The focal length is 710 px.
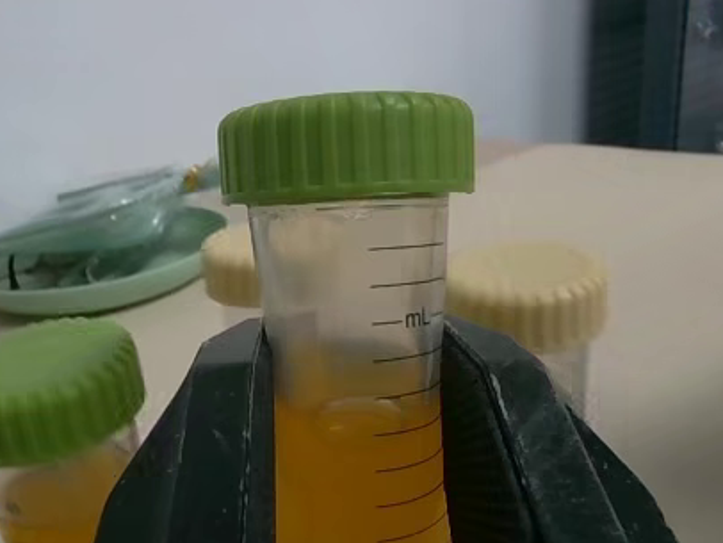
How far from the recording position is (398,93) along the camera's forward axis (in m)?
0.079

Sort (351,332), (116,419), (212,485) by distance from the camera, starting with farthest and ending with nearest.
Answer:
1. (116,419)
2. (351,332)
3. (212,485)

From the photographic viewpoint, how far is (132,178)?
21.79 inches

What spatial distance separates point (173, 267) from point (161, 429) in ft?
1.343

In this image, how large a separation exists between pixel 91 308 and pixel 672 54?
1.072m

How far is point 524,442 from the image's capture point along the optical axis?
0.069 m

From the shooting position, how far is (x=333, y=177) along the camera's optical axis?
3.05 inches

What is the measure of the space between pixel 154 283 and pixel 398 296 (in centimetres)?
39.7

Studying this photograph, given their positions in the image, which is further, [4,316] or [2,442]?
[4,316]

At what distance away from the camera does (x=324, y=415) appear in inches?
3.54

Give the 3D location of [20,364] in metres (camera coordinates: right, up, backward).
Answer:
(-0.058, -0.016, -0.115)

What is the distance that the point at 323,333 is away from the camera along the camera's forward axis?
87 mm

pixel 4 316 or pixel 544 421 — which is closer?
pixel 544 421

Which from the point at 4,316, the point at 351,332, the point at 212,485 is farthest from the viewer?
the point at 4,316

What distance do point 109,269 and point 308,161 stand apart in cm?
43.0

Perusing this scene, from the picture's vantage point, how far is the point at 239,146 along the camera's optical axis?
0.083 meters

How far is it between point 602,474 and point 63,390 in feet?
0.263

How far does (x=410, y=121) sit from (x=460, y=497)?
0.043 meters

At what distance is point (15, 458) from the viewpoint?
104mm

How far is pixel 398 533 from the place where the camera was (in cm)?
9.2

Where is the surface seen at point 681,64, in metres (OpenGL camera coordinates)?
(0.510, 0.332, -1.181)

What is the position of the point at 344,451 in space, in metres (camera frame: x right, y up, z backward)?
(-0.002, -0.023, -0.091)
